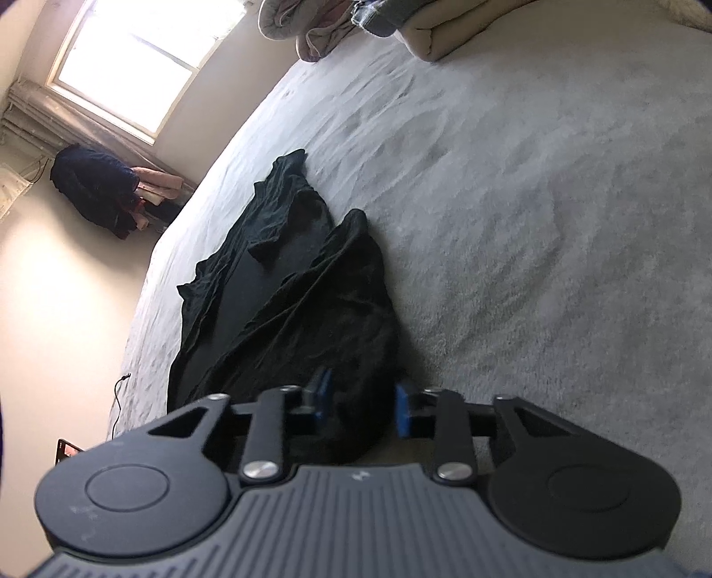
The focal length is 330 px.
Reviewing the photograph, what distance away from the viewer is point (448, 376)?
131 millimetres

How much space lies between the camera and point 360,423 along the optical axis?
127 millimetres

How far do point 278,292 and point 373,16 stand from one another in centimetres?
27.0

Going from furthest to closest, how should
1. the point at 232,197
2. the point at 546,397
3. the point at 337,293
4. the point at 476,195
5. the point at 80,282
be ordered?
the point at 80,282, the point at 232,197, the point at 337,293, the point at 476,195, the point at 546,397

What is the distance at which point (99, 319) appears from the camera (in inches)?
66.03

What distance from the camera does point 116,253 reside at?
6.655 feet

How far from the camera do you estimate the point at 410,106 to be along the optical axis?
0.841 feet

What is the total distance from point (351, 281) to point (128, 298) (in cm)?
240.3

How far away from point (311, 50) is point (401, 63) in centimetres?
61.4

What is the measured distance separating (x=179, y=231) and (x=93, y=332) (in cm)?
116.3

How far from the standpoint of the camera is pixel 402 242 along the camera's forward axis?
0.19 m

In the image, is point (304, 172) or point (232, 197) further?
point (232, 197)

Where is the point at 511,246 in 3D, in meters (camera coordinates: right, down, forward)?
(0.067, -0.021, 0.133)

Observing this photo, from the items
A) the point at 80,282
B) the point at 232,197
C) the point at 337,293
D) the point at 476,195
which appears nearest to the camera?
the point at 476,195

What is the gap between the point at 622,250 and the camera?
9.3cm

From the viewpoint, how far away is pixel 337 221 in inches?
10.02

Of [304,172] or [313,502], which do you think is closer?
[313,502]

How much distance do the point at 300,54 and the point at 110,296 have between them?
2.02 metres

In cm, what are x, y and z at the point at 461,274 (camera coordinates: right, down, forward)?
(4.8, -0.9, 14.8)

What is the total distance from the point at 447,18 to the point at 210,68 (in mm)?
2346

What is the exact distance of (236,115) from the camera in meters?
2.06

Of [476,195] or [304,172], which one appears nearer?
[476,195]

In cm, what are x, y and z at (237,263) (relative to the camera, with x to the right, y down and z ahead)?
(-15.2, -3.9, 39.5)
